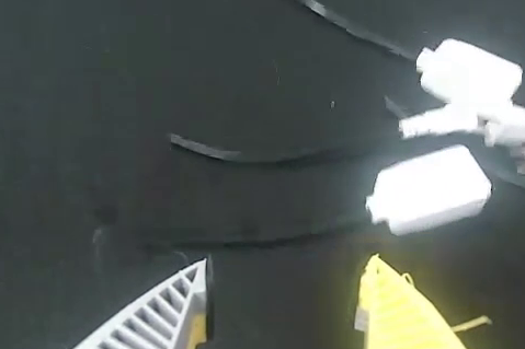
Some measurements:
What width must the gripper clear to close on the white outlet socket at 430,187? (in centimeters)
Roughly 3.4 centimeters

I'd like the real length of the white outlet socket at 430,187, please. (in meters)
Roughly 0.057 meters

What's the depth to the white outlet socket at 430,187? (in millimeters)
Roughly 235 millimeters

